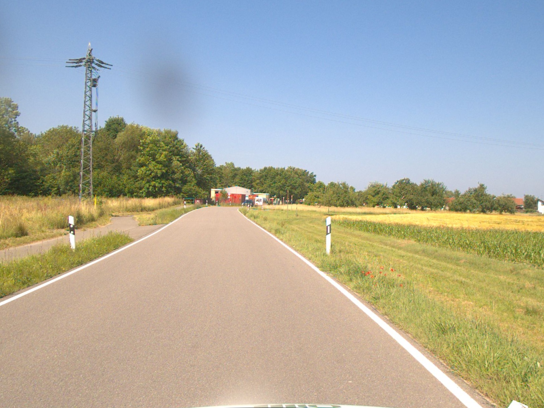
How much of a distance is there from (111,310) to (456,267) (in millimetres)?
15434

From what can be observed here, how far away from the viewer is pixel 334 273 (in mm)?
11831

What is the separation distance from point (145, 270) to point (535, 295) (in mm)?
9921

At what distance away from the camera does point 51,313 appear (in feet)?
24.7

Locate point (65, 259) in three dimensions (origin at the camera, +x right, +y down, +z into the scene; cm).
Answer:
(-490, 125, 1296)

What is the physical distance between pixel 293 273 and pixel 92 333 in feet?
20.2

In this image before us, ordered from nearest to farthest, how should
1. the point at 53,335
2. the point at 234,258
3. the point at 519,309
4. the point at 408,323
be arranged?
the point at 53,335, the point at 408,323, the point at 519,309, the point at 234,258

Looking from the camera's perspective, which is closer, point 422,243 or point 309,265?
point 309,265

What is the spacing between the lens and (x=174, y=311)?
7651mm

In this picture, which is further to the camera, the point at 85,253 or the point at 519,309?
the point at 85,253

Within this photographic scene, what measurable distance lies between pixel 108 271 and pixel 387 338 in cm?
760

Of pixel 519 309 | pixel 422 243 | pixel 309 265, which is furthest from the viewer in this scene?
pixel 422 243

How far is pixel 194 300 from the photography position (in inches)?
339

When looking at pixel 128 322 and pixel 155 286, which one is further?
pixel 155 286

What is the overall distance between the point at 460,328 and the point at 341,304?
8.48ft

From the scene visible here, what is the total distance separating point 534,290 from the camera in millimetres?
14731

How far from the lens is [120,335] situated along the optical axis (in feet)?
20.8

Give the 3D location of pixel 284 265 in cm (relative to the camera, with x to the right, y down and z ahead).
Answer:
(31, 144, 1341)

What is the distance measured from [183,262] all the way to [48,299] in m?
5.22

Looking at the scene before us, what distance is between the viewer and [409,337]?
6.29 metres

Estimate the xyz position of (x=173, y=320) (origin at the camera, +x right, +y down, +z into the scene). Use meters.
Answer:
(-1.28, 1.45, 7.14)

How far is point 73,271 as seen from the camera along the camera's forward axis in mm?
11832

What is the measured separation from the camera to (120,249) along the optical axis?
17.2m
